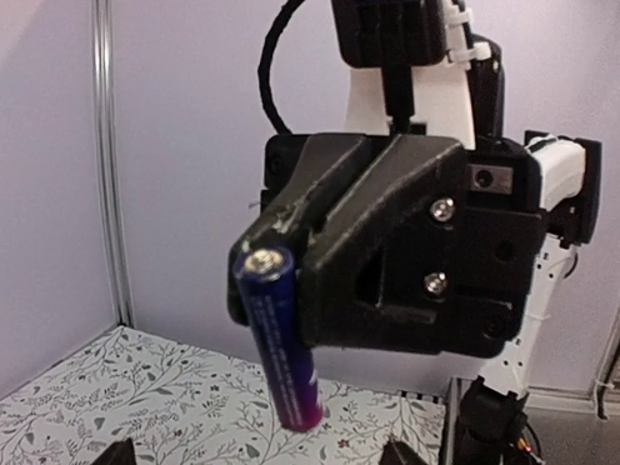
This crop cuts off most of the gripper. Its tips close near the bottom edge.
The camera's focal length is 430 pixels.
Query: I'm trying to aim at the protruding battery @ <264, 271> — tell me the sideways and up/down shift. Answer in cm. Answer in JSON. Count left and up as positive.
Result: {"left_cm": -0.1, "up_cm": 5.2}
